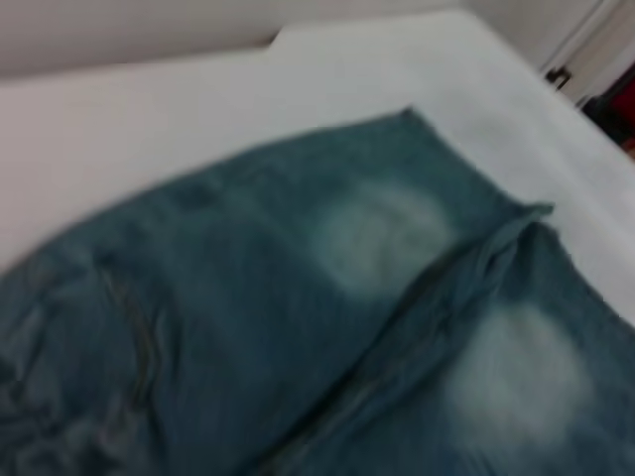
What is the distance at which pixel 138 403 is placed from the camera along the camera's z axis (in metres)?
0.320

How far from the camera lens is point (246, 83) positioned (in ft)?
1.826

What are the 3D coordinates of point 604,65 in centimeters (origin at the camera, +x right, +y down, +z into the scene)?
(112.9, -67.4, 234.9)

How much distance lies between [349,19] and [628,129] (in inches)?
80.24

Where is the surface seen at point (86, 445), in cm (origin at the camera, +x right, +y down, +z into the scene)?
(-10.7, 9.8, 29.2)

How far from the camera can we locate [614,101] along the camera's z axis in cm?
236.6

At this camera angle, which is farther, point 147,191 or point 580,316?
point 580,316

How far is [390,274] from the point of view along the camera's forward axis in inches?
18.68

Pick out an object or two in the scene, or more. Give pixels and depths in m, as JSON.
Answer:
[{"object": "denim", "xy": [248, 298], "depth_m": 0.396}]

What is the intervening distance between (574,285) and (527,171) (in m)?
0.164

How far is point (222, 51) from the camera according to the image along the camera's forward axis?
0.573m

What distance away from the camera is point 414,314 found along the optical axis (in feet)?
1.486

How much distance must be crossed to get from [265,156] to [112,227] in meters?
0.158

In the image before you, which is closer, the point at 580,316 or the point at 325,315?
the point at 325,315

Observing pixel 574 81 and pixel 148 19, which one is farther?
pixel 574 81

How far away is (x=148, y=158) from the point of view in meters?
0.444

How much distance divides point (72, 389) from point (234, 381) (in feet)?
0.287

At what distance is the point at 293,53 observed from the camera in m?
0.630
